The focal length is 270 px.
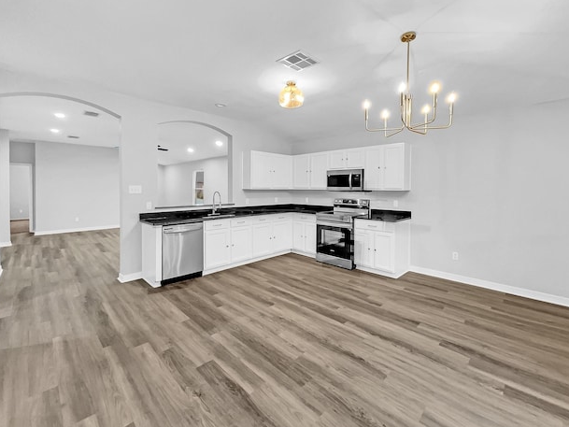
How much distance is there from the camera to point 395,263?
4285 mm

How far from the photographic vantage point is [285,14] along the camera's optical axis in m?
2.15

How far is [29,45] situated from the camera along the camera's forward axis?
8.74ft

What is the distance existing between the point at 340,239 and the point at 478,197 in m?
2.23

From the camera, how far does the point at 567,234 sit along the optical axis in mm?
3331

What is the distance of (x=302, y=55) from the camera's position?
276 centimetres

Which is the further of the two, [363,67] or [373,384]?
[363,67]

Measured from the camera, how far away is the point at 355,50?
2.65m

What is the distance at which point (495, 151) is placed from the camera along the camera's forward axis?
382cm

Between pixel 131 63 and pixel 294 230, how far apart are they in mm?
4007

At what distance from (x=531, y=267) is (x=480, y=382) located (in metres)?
2.54

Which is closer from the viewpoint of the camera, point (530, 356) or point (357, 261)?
point (530, 356)

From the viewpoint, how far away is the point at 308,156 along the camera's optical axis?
5.87 meters

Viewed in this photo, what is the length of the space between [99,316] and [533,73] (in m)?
5.52

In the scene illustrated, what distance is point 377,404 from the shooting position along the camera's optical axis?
1795 mm

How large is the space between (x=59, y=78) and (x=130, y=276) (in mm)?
2830

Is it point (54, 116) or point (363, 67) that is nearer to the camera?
point (363, 67)

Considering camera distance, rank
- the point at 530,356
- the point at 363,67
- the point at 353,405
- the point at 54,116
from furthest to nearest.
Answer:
the point at 54,116
the point at 363,67
the point at 530,356
the point at 353,405

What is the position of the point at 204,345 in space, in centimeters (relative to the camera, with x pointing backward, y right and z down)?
(-247, -74, 121)

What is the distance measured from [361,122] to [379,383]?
167 inches

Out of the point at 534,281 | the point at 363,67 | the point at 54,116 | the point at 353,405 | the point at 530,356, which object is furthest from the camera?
the point at 54,116

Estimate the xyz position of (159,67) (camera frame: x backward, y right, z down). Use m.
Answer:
(-3.10, -1.45, -1.70)

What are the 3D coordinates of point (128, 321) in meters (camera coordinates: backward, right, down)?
(-2.90, -1.68, 1.17)
